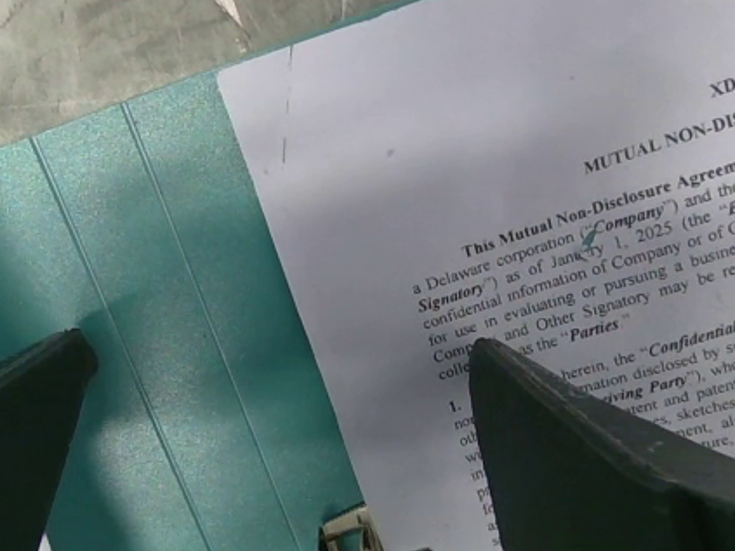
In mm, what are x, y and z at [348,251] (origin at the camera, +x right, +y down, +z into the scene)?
(-4, -5, 146)

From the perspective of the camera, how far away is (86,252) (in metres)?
0.14

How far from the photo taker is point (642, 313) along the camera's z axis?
15.4 centimetres

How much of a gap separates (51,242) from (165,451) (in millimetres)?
54

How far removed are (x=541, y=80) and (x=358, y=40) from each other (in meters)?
0.04

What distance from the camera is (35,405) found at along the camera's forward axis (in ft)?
0.39

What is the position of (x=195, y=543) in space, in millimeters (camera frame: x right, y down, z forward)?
(-41, 64, 160)

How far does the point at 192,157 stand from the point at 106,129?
1.8cm

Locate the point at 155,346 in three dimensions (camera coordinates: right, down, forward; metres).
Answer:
(-0.047, 0.016, 0.148)

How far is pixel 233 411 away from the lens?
0.501 feet

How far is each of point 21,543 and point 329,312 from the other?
7.4 cm

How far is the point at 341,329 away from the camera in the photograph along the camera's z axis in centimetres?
15.0

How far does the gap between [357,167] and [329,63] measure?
2.2cm

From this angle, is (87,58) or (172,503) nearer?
(87,58)

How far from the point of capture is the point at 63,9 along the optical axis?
13.0cm

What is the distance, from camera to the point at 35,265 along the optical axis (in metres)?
0.14

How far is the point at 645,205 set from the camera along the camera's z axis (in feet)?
0.48

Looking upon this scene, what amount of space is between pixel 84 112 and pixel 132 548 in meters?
0.10

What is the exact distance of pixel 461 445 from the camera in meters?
0.16
